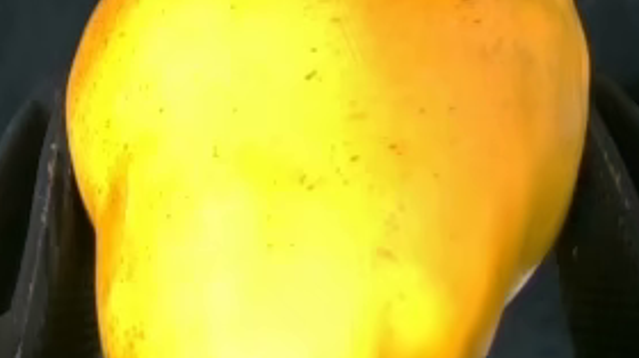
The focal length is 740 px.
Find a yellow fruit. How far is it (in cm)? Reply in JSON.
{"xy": [325, 112], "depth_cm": 7.3}
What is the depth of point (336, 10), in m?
0.076
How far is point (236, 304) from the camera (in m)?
0.066
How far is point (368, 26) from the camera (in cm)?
7.5
